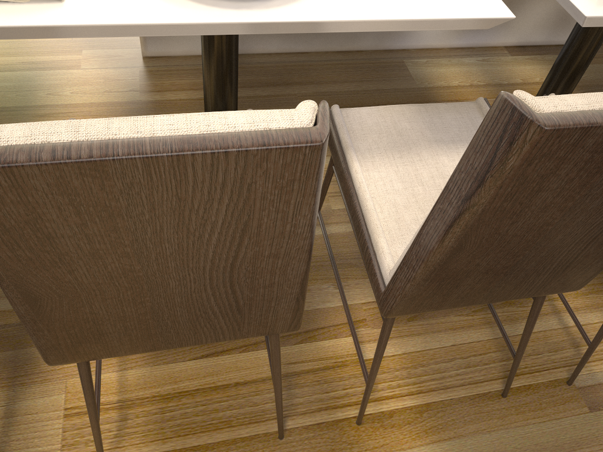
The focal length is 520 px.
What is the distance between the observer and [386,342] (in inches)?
41.4

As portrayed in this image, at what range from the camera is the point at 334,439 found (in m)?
1.20

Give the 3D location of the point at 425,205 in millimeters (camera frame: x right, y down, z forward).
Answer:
(246, -40, 1038)

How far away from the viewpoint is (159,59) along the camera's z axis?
201cm

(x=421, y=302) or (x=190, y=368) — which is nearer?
(x=421, y=302)

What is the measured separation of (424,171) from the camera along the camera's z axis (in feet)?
3.58

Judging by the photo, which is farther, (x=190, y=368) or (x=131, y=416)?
(x=190, y=368)

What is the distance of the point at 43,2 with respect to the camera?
83cm

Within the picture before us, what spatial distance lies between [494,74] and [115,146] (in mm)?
2065

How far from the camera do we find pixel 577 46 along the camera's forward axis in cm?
163

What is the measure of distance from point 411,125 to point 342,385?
25.2 inches

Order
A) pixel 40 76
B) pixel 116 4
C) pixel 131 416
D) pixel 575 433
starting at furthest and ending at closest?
pixel 40 76 → pixel 575 433 → pixel 131 416 → pixel 116 4

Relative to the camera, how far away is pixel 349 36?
2.13m

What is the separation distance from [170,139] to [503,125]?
360mm

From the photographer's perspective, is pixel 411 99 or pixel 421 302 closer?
pixel 421 302

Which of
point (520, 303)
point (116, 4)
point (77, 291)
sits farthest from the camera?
point (520, 303)

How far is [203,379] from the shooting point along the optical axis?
1.26 meters

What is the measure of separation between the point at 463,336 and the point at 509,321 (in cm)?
15

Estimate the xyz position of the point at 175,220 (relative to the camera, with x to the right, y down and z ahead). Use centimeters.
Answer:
(-13, -1, 54)

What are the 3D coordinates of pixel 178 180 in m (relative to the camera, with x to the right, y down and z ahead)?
(-0.11, -0.04, 0.49)

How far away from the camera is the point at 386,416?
4.09 feet

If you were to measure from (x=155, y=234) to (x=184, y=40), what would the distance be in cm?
163

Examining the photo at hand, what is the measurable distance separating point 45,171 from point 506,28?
2288 millimetres
